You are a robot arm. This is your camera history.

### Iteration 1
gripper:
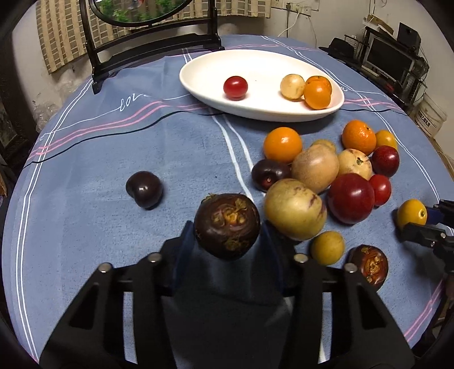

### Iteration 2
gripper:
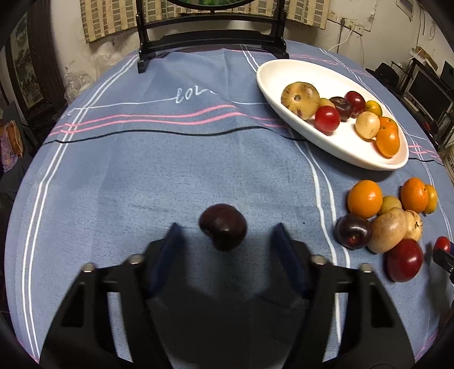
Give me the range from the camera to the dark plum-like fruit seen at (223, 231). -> approximately 10.1cm
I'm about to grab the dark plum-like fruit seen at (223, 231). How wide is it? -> approximately 3.1cm
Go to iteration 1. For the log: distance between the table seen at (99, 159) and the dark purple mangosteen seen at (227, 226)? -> approximately 16.7cm
